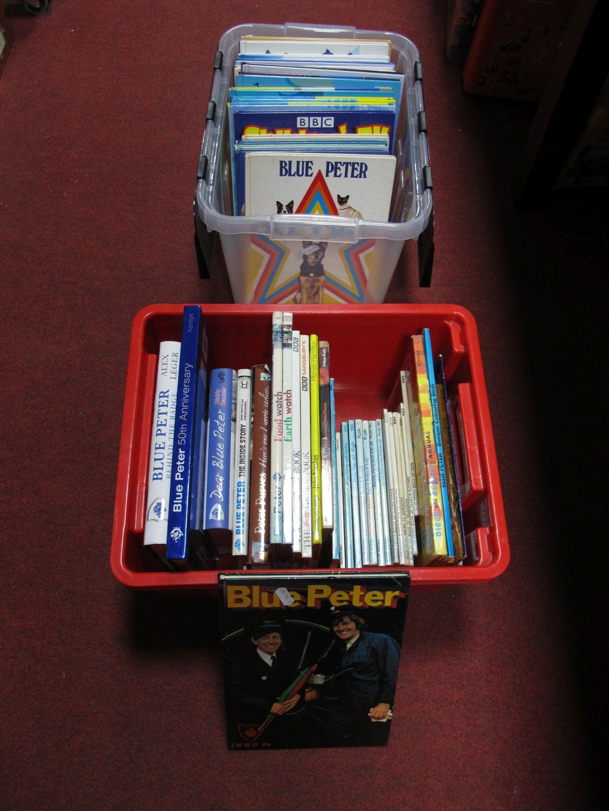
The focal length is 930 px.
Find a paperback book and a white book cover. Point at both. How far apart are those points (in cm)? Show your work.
Paperback book: at (311, 658), depth ~ 108.3 cm
White book cover: at (276, 428), depth ~ 108.0 cm
Gap in the image plane ~ 27.0 cm
Depth gap = 108.3 - 108.0 = 0.3 cm
Total distance = sqrt(gap in the image plane**2 + depth gap**2) = sqrt(27.0**2 + 0.3**2) = 27.0 cm
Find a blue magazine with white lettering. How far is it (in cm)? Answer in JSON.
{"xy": [189, 448], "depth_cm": 104.1}
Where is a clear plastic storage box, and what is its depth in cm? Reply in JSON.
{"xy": [286, 233], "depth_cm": 113.9}
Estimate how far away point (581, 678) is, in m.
1.215
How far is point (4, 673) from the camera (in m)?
1.200
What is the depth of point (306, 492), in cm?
106.0
